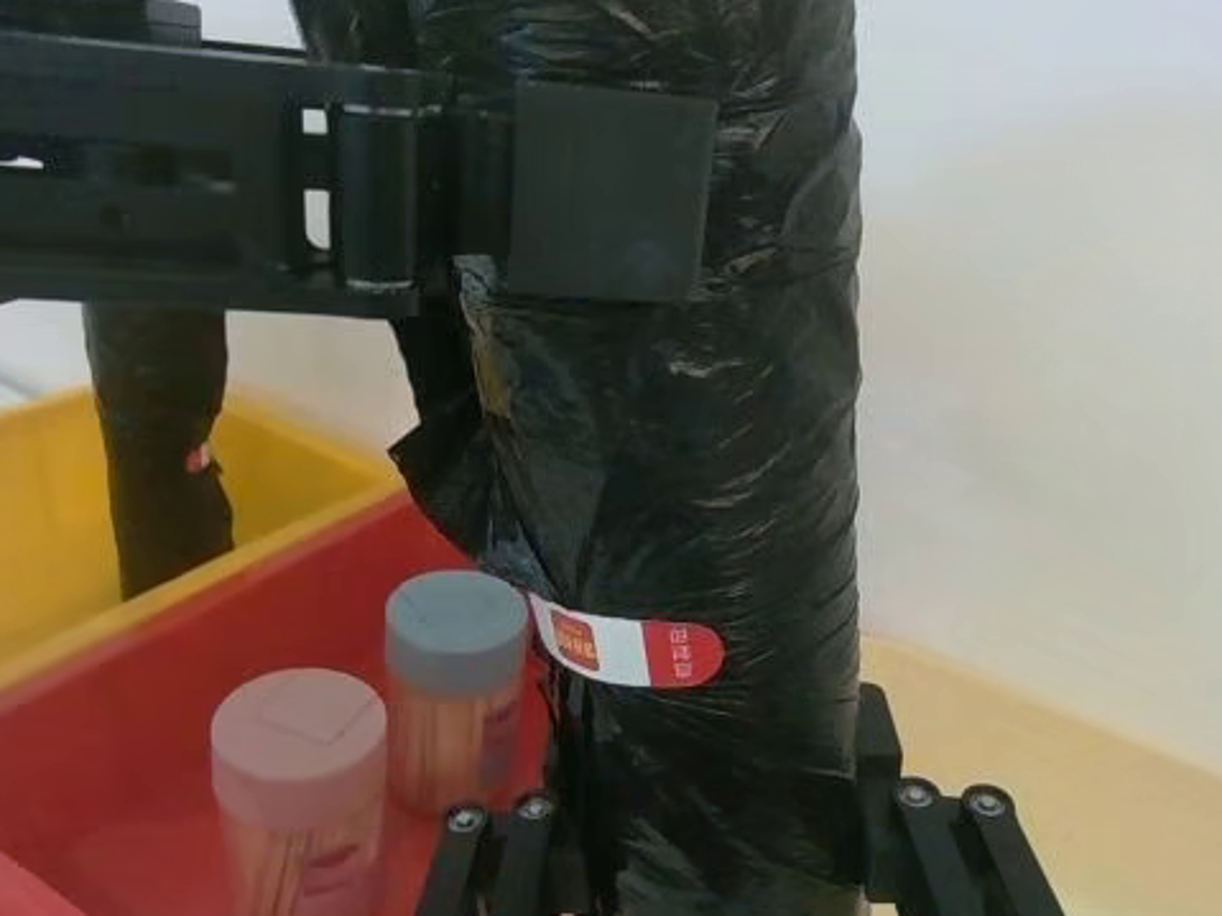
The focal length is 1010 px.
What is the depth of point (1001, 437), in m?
0.307
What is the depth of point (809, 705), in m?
0.137
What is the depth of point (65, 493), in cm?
44.0
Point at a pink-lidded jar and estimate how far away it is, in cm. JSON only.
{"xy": [299, 741], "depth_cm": 27.0}
